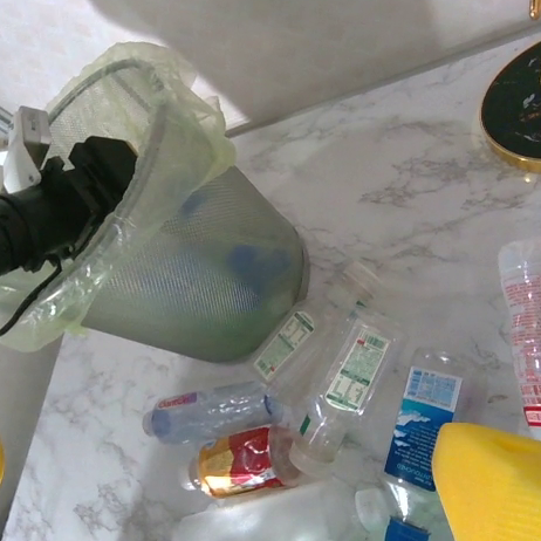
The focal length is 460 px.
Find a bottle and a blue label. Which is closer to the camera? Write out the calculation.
Bottle: pixel (200, 416), depth ≈ 52.0 cm
Blue label: pixel (430, 401), depth ≈ 36.7 cm
Comparison: 36.7 < 52.0
Closer to the camera: blue label
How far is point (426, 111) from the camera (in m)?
0.542
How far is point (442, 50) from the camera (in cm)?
56.6
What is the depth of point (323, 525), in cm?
39.8
